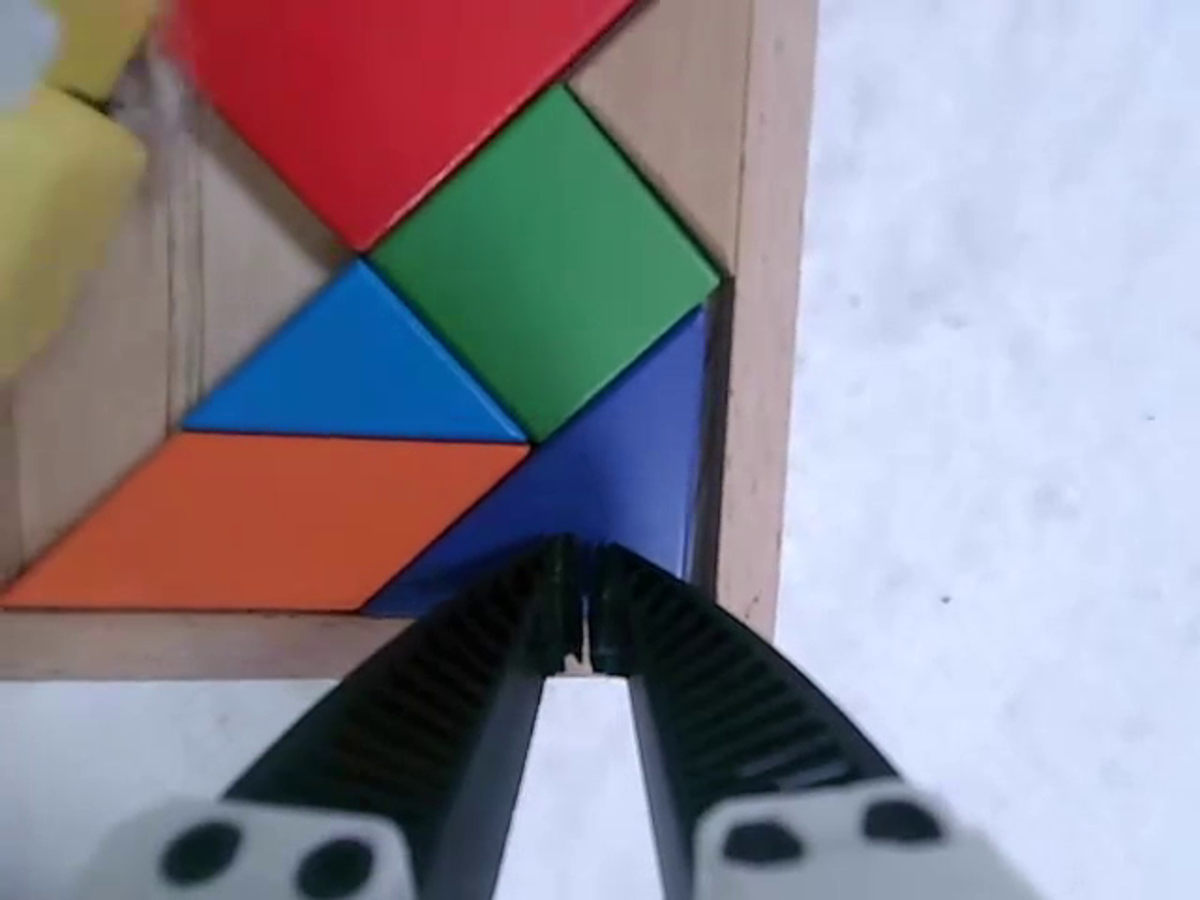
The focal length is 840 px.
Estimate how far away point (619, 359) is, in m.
0.118
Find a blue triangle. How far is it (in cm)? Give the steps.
Position in the image: (351, 366)
Opposite edges: (354, 435), (360, 260)
Size in pixels = sqrt((360 - 354)^2 + (435 - 260)^2) = 175 px
Actual size ≈ 2.3 cm
Distance from the camera = focal length * actual size / size in pixels = 840 * 2.3 / 175 = 11.0 cm
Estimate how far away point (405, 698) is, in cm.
9.4
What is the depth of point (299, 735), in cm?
8.9
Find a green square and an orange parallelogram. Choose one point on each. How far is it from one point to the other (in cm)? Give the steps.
Green square: at (544, 261), depth ≈ 11.5 cm
Orange parallelogram: at (231, 520), depth ≈ 11.8 cm
Difference across the image ≈ 5.6 cm
Depth difference = 11.8 - 11.5 = 0.3 cm
Distance = sqrt(difference across the image^2 + depth difference^2) = sqrt(5.6^2 + 0.3^2) = 5.6 cm
